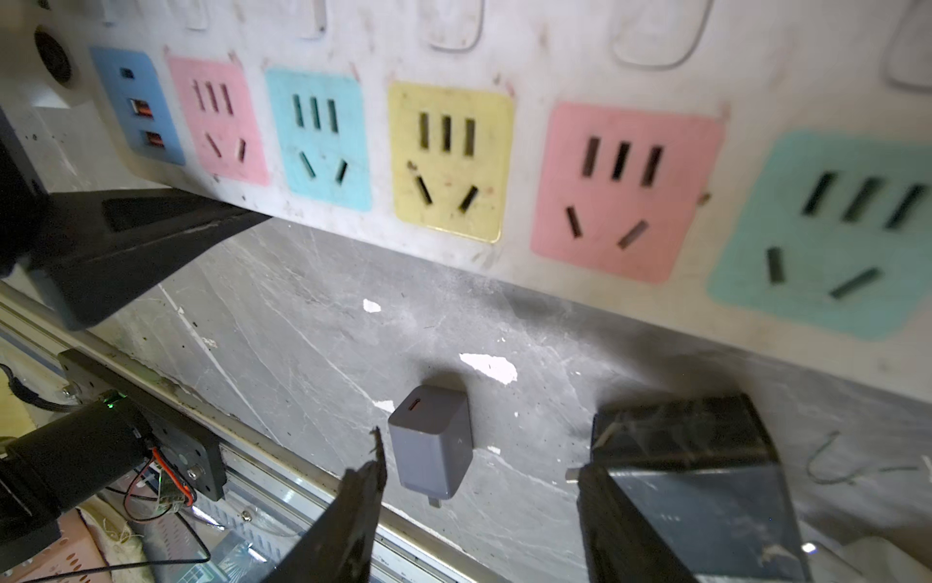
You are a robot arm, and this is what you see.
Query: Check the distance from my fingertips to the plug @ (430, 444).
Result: approx 1.7 in
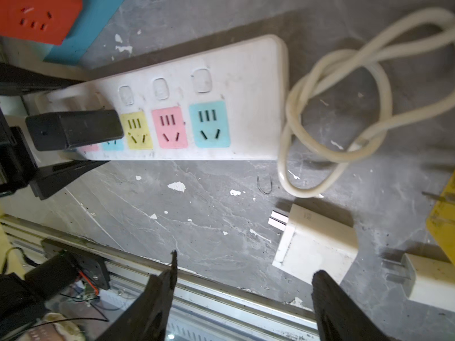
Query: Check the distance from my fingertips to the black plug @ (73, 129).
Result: approx 6.7 in
